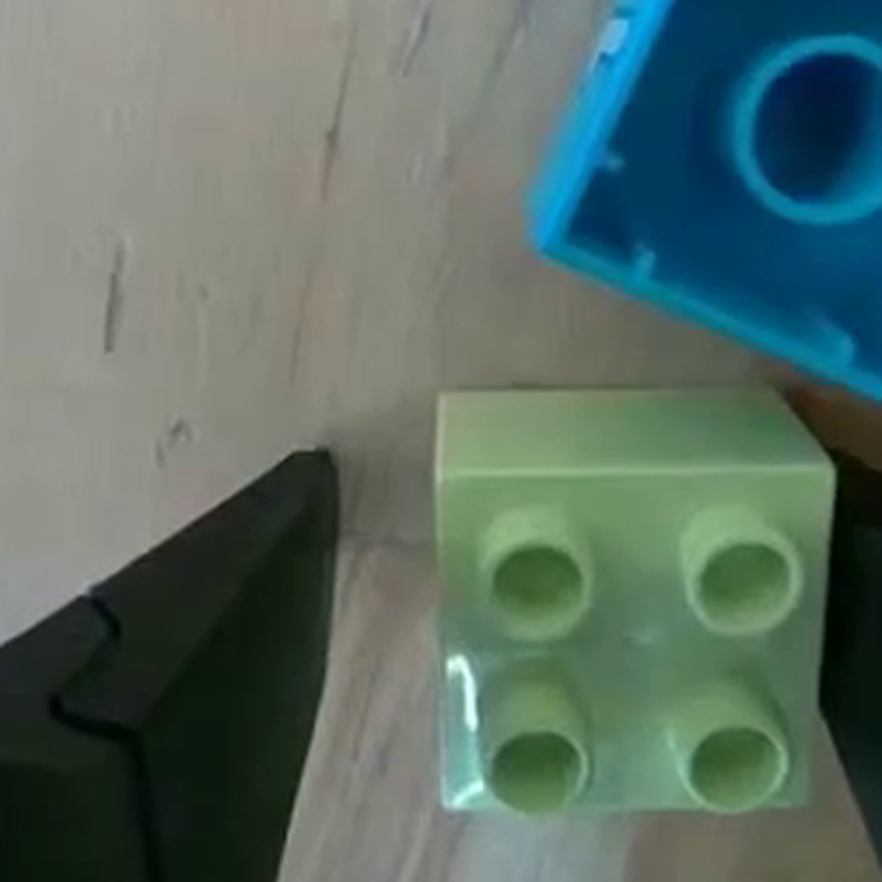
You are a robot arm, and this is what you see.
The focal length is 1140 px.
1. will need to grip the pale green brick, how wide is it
approx. 3.0 cm
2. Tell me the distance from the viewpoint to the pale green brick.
approx. 8.8 cm
